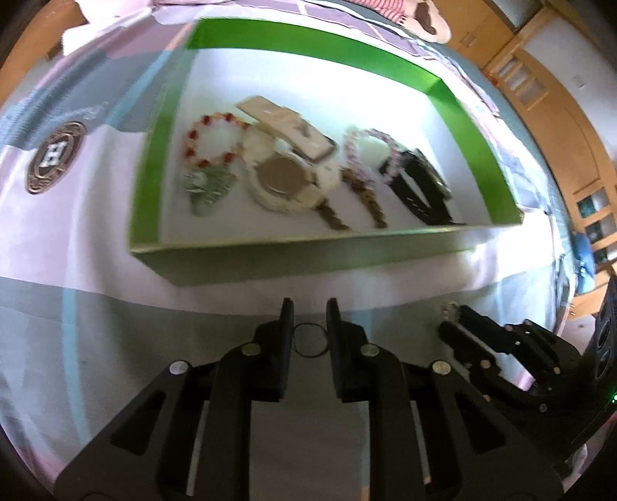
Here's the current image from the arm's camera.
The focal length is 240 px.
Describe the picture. A black two-fingered gripper has a thin ring at its fingertips, in front of a green-edged box of watches and bracelets on striped and checked fabric.
Is the spot at pixel (x=300, y=139) or is the spot at pixel (x=411, y=384) the farther one from the camera? The spot at pixel (x=300, y=139).
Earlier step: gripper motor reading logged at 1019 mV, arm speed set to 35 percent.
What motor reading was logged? The gripper motor reading was logged at 1019 mV.
how far away is the spot at pixel (x=446, y=270) from the camera in this shot 7.5 in.
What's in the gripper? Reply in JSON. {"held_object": "thin ring"}
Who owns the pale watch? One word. Unknown
Give the depth of the black watch at pixel (x=420, y=185) relative to the camera. 7.9 in.
From the camera's point of view, which is nearer: the pale watch at pixel (x=283, y=179) or the green box at pixel (x=468, y=137)? The pale watch.
